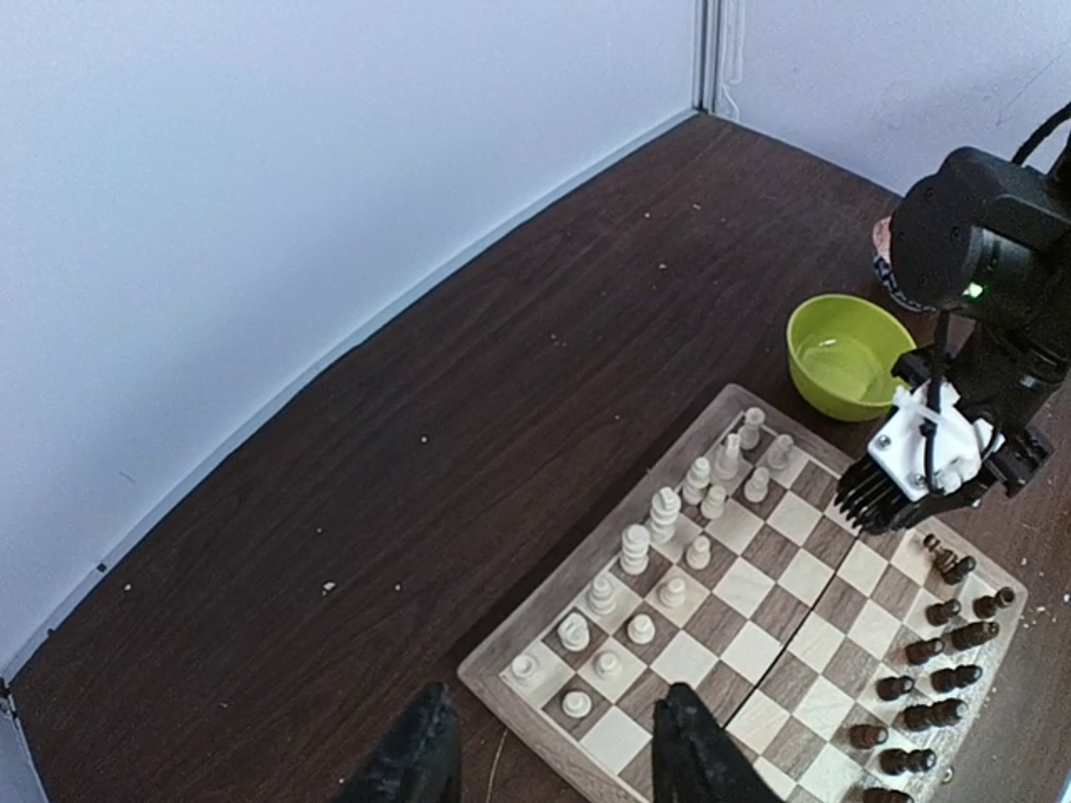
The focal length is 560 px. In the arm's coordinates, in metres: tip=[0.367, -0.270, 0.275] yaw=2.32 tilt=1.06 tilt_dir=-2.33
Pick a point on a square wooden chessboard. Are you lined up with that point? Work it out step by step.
Square wooden chessboard: pixel (800, 611)
Going straight down, the gripper lands at: (599, 752)
Error right in the image ≈ 0.128 m
Error up in the image ≈ 0.078 m
Image right, in the arm's axes = (cos(yaw), sin(yaw)) = (cos(2.32), sin(2.32)) = (-0.681, 0.732)
Image up, in the arm's axes = (-sin(yaw), cos(yaw)) = (-0.732, -0.681)
Move = error right · image right + error up · image up = 0.128 · (-0.681, 0.732) + 0.078 · (-0.732, -0.681) = (-0.144, 0.041) m
Target = tip + move = (0.367, -0.270) + (-0.144, 0.041) = (0.223, -0.229) m
Distance to move = √((-0.144)² + 0.041²) = 0.150 m
Lined up (within 0.02 m)? 0.150 ≥ 0.02, so no
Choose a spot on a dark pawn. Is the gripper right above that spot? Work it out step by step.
Dark pawn: pixel (988, 606)
Going straight down, the gripper lands at: (599, 752)
Error right in the image ≈ 0.265 m
Error up in the image ≈ 0.056 m
Image right, in the arm's axes = (cos(yaw), sin(yaw)) = (cos(2.32), sin(2.32)) = (-0.681, 0.732)
Image up, in the arm's axes = (-sin(yaw), cos(yaw)) = (-0.732, -0.681)
Move = error right · image right + error up · image up = 0.265 · (-0.681, 0.732) + 0.056 · (-0.732, -0.681) = (-0.221, 0.156) m
Target = tip + move = (0.367, -0.270) + (-0.221, 0.156) = (0.146, -0.114) m
Distance to move = √((-0.221)² + 0.156²) = 0.271 m
Lined up (within 0.02 m)? 0.271 ≥ 0.02, so no
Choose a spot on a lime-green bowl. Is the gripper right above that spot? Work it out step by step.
Lime-green bowl: pixel (845, 343)
Going straight down, the gripper lands at: (599, 752)
Error right in the image ≈ 0.222 m
Error up in the image ≈ 0.296 m
Image right, in the arm's axes = (cos(yaw), sin(yaw)) = (cos(2.32), sin(2.32)) = (-0.681, 0.732)
Image up, in the arm's axes = (-sin(yaw), cos(yaw)) = (-0.732, -0.681)
Move = error right · image right + error up · image up = 0.222 · (-0.681, 0.732) + 0.296 · (-0.732, -0.681) = (-0.368, -0.039) m
Target = tip + move = (0.367, -0.270) + (-0.368, -0.039) = (-0.001, -0.309) m
Distance to move = √((-0.368)² + (-0.039)²) = 0.370 m
Lined up (within 0.02 m)? 0.370 ≥ 0.02, so no
